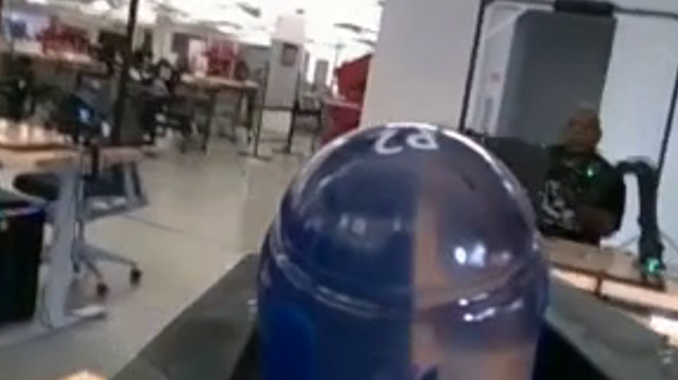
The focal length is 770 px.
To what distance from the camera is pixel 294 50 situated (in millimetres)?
5162

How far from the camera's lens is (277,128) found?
5.19 m

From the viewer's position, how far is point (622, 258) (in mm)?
3075

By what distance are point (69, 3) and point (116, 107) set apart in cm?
86.1

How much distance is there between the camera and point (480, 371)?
78mm

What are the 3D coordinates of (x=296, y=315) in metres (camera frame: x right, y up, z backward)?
(-0.004, -0.013, -0.079)

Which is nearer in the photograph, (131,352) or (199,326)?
(199,326)

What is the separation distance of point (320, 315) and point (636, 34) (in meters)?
4.16

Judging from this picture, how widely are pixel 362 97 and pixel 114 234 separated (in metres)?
1.83

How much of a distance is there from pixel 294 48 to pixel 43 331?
2640 mm

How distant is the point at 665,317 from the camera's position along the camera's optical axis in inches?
103.62

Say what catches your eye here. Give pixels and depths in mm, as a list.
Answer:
- blue-handled screwdriver (400,319): 75 mm

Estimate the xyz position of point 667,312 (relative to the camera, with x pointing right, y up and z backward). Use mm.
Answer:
(1079, -402, -2621)

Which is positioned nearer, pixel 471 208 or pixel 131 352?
pixel 471 208

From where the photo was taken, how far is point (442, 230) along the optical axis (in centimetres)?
7.7

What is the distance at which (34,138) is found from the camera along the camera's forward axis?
3.23 metres

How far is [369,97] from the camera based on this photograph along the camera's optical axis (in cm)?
503.1

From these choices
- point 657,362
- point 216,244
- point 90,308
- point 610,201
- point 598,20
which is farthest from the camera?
point 216,244
